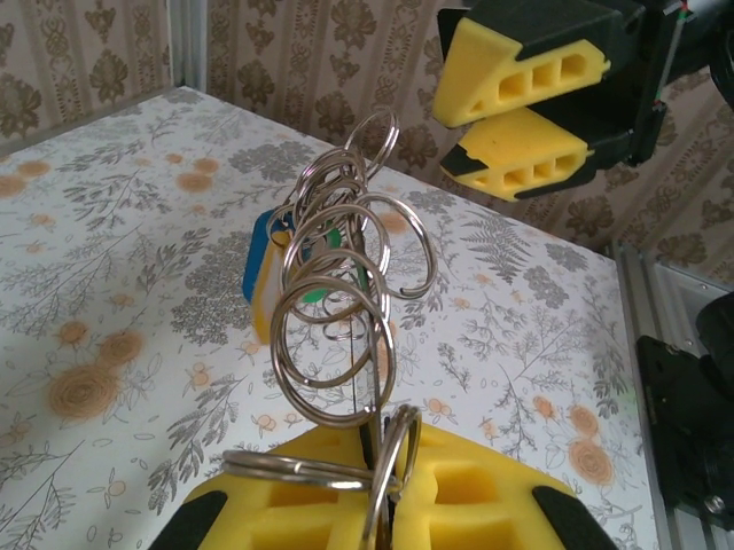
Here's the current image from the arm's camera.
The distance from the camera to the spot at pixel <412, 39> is 608 millimeters.
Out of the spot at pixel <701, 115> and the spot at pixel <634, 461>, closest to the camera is the spot at pixel <634, 461>.
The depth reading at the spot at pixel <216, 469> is 298 millimeters.
